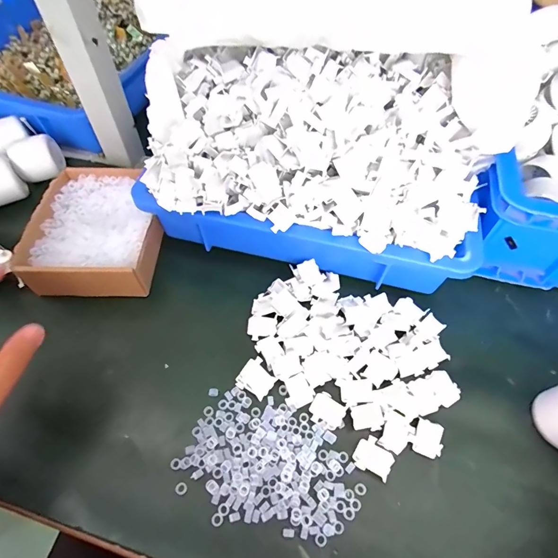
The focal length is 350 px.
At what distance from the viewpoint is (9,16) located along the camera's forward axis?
667 millimetres

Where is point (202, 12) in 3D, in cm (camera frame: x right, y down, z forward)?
(-8.0, -28.0, 36.9)

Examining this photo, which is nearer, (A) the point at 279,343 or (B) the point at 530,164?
(A) the point at 279,343

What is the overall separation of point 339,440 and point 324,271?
18.1 centimetres

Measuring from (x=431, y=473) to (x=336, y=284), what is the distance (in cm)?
20.7

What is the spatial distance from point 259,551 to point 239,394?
12.5 cm

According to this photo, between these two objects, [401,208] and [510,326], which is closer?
[401,208]

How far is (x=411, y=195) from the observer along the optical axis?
14.20 inches

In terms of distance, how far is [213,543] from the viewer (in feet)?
0.928

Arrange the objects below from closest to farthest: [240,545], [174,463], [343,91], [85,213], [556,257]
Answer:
[240,545], [174,463], [343,91], [556,257], [85,213]

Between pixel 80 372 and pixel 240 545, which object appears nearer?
pixel 240 545

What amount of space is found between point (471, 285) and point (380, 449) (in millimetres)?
229

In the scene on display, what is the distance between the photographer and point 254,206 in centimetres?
37.6

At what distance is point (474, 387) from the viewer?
1.173 feet

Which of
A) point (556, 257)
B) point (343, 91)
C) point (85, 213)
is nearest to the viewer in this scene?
point (343, 91)

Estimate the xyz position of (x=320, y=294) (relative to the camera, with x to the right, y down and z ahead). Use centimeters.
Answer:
(4.8, 1.8, 41.0)

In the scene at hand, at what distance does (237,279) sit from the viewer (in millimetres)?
445

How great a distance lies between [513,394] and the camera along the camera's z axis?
0.354 m

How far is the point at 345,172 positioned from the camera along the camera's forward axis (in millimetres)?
346

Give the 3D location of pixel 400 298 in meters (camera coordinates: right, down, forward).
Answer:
(0.136, 0.022, 0.394)

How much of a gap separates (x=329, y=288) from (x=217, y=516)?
247mm

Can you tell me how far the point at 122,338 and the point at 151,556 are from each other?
20.1 cm

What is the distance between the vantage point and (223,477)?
0.995 ft
